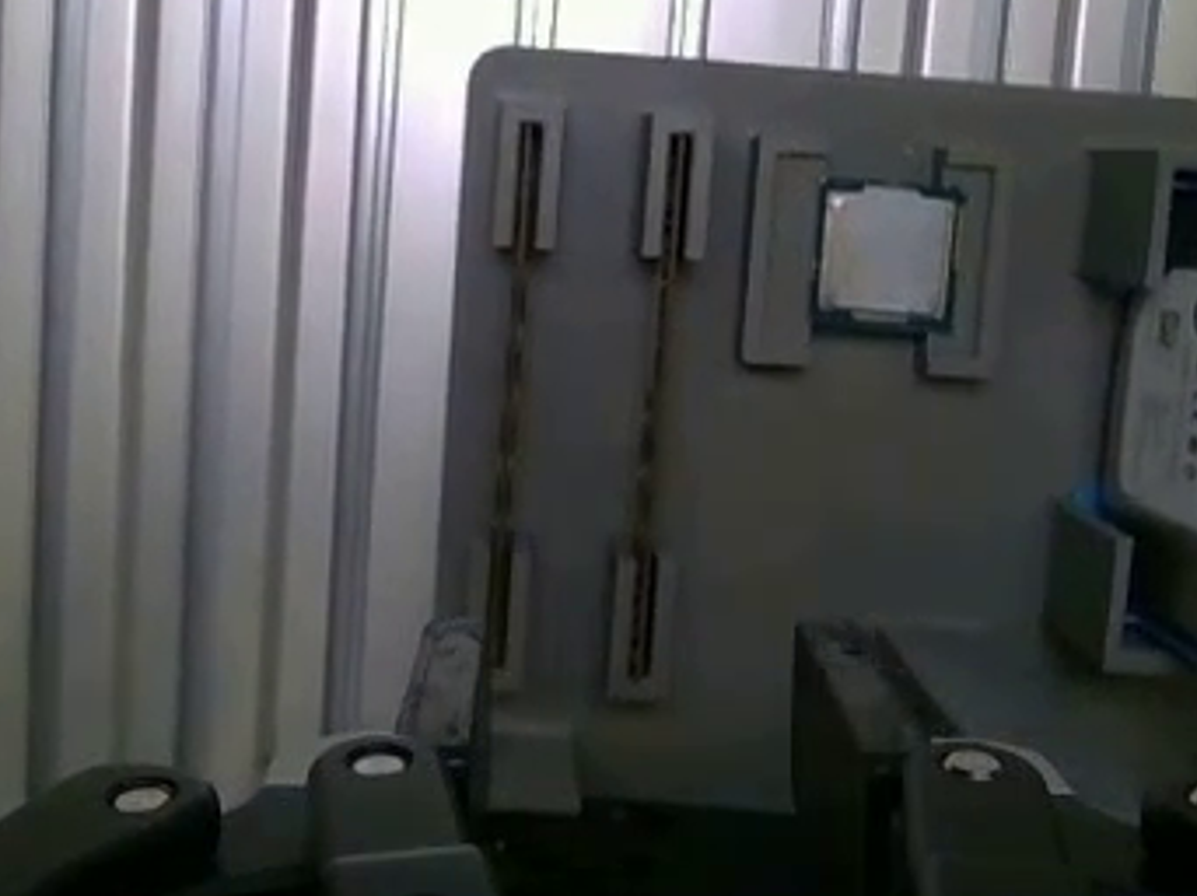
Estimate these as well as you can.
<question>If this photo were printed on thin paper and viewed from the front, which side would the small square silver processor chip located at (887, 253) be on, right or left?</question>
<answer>Right.</answer>
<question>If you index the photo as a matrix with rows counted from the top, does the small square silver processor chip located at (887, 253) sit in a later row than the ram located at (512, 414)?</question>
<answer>No.</answer>
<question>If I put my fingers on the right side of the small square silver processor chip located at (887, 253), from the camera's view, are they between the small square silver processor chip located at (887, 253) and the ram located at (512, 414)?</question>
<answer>No.</answer>
